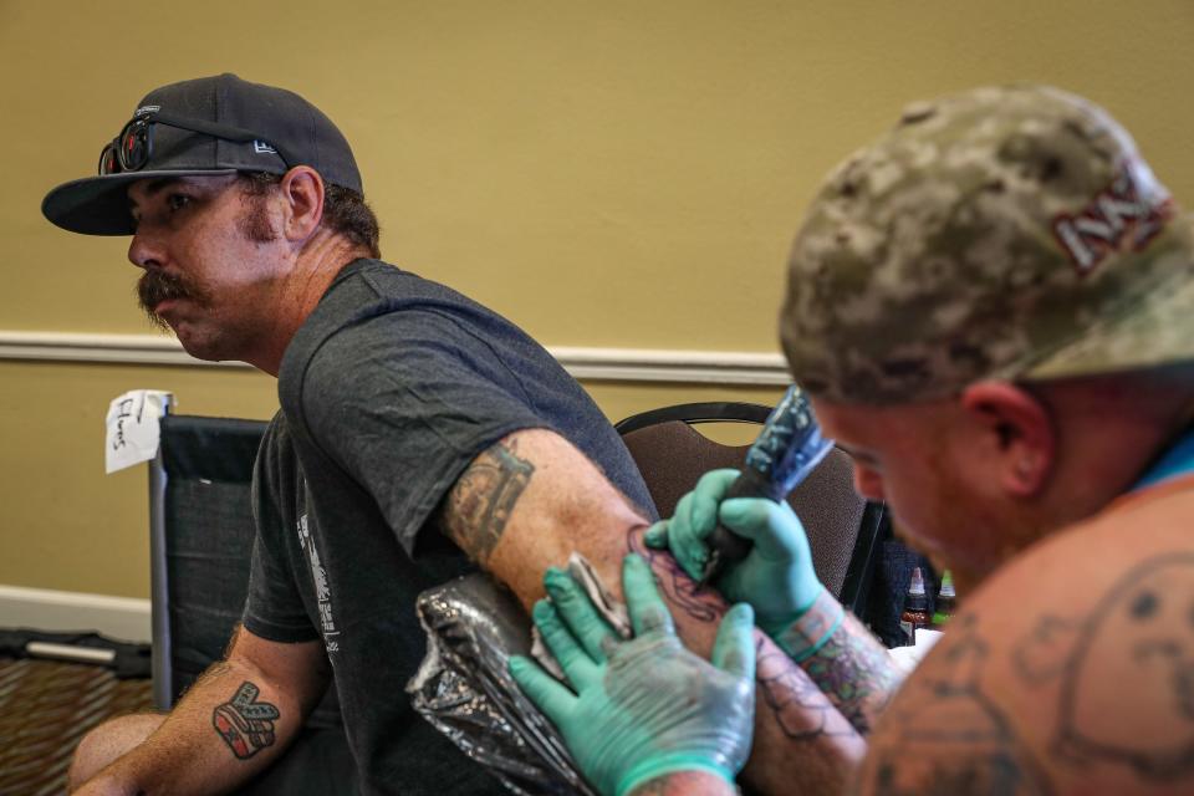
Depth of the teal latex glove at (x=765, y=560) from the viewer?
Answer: About 113.8 centimetres.
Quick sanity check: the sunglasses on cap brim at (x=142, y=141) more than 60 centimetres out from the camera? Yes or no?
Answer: yes
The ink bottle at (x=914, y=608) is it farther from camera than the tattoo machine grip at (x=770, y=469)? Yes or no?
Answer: yes
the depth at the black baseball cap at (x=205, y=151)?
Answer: 145.1 centimetres from the camera.
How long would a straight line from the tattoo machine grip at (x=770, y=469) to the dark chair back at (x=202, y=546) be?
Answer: ~93.5 centimetres
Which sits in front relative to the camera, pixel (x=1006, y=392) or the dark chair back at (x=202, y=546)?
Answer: The closer one is pixel (x=1006, y=392).
